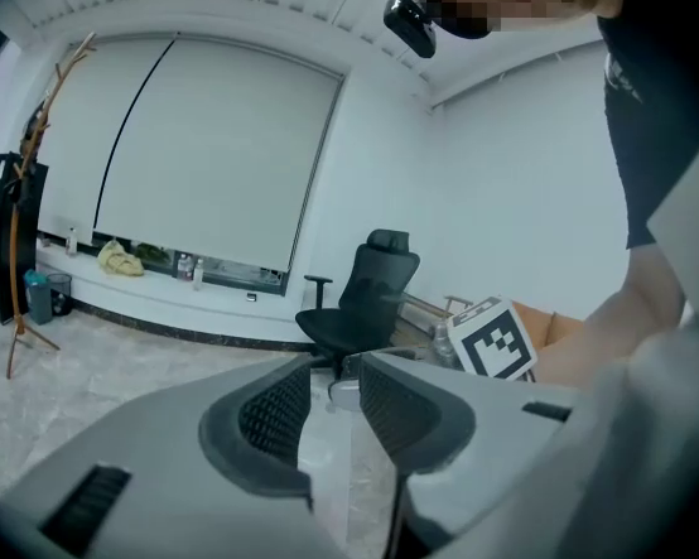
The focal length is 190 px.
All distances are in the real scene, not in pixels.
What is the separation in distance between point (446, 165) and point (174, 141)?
7.536ft

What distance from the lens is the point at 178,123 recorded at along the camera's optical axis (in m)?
0.828

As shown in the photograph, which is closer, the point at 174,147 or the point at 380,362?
the point at 380,362

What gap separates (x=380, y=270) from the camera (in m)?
1.382

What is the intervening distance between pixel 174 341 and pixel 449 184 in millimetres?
2508

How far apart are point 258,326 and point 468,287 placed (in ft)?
5.052

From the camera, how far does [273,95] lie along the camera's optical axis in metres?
1.079

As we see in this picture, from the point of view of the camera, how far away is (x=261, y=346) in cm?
133.9

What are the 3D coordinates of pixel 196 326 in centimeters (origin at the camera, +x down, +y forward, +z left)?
(35.0, 109.0, 105.8)

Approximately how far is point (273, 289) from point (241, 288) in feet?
0.873

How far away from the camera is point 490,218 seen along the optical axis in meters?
1.162

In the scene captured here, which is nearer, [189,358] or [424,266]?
[189,358]

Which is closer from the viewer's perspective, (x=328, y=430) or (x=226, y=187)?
(x=328, y=430)

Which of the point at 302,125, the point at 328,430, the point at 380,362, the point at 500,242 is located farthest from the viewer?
the point at 302,125

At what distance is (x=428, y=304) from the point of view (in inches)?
58.08

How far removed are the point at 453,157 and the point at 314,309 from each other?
1781 millimetres

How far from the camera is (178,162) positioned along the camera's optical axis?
925mm

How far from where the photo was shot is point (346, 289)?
57.96 inches

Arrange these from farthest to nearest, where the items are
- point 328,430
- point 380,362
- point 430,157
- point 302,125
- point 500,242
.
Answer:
point 430,157
point 302,125
point 500,242
point 328,430
point 380,362

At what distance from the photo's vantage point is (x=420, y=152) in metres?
1.592

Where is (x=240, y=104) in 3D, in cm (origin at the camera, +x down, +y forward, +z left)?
(-137.0, 99.5, 83.7)

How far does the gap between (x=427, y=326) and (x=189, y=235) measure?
1938 mm

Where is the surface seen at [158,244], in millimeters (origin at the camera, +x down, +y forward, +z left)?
(-231, 997, 1393)
